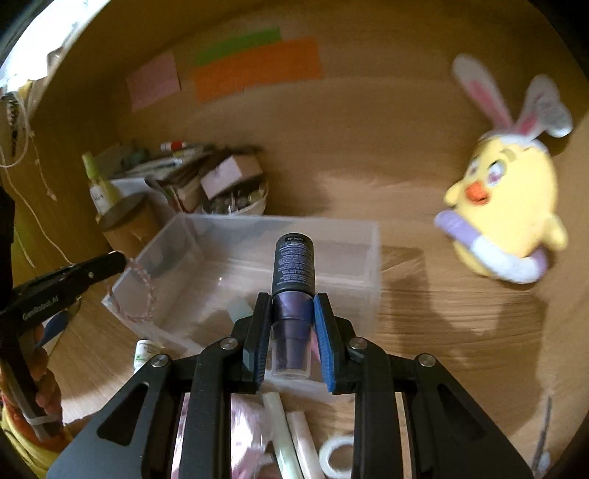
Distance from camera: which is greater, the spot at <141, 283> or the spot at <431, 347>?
the spot at <141, 283>
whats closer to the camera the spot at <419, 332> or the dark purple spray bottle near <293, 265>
the dark purple spray bottle near <293, 265>
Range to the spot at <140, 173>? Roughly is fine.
28cm
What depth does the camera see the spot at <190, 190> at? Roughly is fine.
32cm
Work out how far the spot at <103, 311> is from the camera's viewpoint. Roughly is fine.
27cm
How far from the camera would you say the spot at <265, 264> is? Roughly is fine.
30cm
